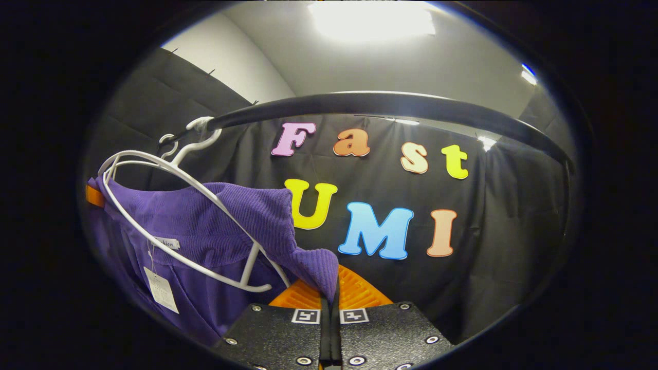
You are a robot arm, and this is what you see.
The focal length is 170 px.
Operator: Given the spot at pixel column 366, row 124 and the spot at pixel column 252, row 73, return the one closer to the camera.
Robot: The spot at pixel column 366, row 124.
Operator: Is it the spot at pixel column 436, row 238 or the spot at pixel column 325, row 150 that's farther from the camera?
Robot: The spot at pixel column 325, row 150.
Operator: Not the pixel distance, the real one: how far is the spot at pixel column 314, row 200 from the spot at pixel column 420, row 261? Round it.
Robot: 71 cm.
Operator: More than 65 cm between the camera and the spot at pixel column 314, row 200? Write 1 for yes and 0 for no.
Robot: 1
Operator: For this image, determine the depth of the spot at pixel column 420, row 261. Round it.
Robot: 71 cm.
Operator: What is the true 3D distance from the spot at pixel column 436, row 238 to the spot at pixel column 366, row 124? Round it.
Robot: 96 cm.
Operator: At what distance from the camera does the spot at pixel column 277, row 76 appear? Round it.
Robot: 186 cm.
